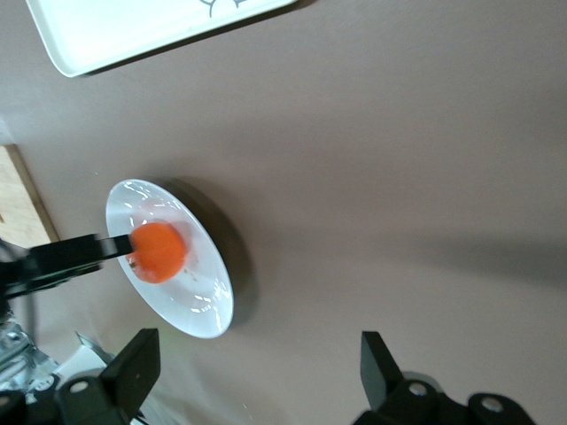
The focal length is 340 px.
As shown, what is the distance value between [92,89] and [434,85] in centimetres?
39.3

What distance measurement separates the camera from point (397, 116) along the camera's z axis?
23.5 centimetres

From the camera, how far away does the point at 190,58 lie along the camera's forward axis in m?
0.313

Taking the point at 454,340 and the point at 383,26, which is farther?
the point at 454,340

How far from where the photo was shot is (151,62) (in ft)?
1.123

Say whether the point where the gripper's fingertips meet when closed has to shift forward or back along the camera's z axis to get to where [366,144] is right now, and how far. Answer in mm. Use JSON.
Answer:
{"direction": "forward", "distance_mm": 92}

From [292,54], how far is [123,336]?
27.18 inches

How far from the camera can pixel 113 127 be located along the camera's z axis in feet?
1.391

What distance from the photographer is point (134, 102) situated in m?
0.382

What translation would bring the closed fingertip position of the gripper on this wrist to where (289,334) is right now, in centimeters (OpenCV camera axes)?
(1.5, 8.1, 23.7)

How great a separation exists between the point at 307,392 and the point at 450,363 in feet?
0.657

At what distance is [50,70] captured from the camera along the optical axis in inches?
17.66

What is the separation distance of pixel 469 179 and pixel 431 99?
0.059 metres

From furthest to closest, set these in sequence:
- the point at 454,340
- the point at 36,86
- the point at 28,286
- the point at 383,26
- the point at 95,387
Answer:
the point at 36,86 > the point at 28,286 > the point at 454,340 > the point at 383,26 > the point at 95,387

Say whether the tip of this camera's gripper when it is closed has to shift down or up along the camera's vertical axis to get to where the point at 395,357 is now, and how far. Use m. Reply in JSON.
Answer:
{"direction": "down", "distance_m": 0.077}

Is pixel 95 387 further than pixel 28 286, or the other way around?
pixel 28 286

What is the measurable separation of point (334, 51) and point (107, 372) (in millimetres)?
230

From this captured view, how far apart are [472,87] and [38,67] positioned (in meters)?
0.533

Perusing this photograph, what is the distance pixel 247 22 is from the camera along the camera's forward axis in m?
0.268

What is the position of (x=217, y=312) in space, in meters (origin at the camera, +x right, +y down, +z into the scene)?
(-0.084, 0.120, 0.420)

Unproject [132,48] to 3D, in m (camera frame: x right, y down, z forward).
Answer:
(-0.155, -0.167, 0.343)

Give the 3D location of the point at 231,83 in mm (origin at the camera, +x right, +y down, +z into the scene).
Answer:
(-47, -114, 300)

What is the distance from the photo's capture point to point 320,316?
14.14 inches

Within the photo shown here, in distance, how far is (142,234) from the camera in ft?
1.292

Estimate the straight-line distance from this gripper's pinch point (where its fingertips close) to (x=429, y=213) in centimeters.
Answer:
15.7

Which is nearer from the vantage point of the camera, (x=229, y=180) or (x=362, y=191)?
(x=362, y=191)

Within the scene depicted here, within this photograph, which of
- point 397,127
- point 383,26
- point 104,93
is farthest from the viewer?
point 104,93
